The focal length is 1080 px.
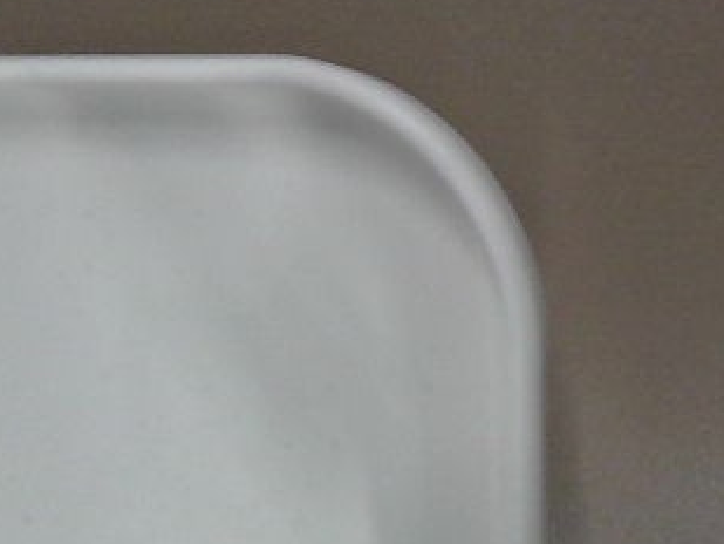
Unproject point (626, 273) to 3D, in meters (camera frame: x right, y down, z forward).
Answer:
(0.053, 0.000, 0.213)

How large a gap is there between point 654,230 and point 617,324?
0.021 meters

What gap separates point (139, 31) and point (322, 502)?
0.104 metres

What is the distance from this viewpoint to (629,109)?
0.205 metres

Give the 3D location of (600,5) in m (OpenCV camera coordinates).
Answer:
(0.045, -0.050, 0.201)

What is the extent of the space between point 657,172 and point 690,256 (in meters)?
0.018

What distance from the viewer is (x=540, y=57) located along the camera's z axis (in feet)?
0.679

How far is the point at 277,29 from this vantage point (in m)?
0.221

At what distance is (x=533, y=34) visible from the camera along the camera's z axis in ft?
0.677

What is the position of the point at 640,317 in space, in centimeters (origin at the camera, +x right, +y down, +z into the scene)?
(5.6, 0.9, 21.5)

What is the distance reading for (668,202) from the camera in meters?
0.207

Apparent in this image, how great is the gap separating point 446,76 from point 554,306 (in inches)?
2.02

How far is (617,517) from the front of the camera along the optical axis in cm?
22.8

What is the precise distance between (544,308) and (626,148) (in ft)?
0.120

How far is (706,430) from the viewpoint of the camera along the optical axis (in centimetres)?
21.7

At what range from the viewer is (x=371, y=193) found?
21.3 cm

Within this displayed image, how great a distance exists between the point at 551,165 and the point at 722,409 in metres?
0.060

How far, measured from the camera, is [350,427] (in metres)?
0.218
